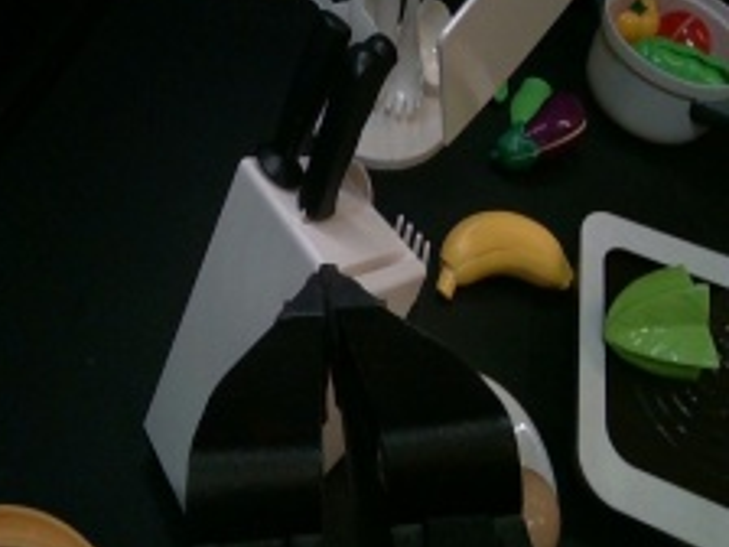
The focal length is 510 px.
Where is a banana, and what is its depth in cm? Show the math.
Location: (483, 245)
Endpoints: (441, 257), (558, 247)
Apparent size = sqrt((558 - 441)^2 + (257 - 247)^2) = 117 px
Real size: about 7.6 cm
Depth = focal length * real size / apparent size = 510 * 7.6 / 117 = 33.1 cm
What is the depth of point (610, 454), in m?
0.263
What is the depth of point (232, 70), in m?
0.435
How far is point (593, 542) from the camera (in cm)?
27.2
